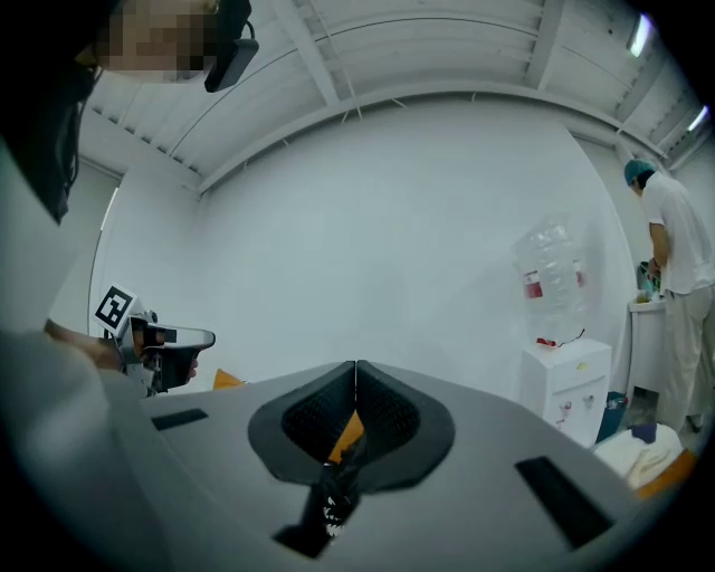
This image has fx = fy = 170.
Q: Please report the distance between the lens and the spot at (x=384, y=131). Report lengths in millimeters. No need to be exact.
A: 1021 millimetres
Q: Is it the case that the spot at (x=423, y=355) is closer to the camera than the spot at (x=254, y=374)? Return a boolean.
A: True
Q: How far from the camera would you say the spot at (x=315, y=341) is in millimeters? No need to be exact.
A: 935 millimetres
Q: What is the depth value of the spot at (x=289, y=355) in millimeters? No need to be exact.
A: 966 millimetres
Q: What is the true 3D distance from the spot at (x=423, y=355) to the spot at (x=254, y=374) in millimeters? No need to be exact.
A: 1153 millimetres
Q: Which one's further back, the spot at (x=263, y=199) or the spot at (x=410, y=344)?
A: The spot at (x=263, y=199)
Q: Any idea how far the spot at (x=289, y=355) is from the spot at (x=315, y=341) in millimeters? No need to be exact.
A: 216 millimetres
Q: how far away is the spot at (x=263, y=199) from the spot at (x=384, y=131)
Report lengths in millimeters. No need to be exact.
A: 1130 millimetres
